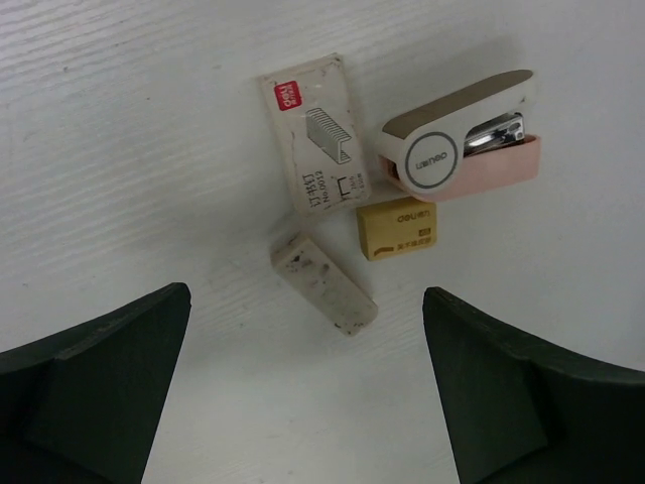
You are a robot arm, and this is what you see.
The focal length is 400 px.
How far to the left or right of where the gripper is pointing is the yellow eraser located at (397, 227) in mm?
Right: 38 mm.
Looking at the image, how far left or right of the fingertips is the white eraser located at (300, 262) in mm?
Left: 2 mm.
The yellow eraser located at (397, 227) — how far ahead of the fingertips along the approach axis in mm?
30 mm.
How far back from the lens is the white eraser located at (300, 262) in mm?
165 mm.
